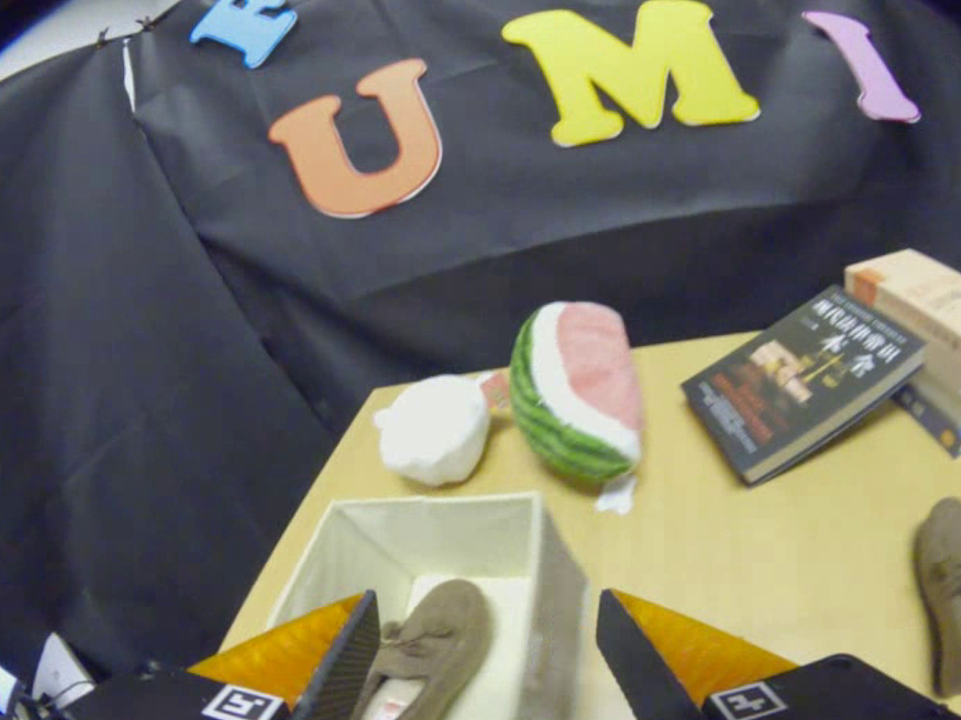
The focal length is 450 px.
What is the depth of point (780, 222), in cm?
56.6
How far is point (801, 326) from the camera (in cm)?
44.5
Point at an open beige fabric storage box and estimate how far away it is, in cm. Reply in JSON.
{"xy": [554, 618], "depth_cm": 26.3}
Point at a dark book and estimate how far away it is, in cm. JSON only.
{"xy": [798, 377], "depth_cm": 40.8}
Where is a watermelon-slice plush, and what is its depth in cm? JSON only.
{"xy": [577, 391], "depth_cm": 44.0}
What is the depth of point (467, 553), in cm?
37.0
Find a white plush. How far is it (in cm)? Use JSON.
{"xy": [432, 428], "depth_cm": 50.3}
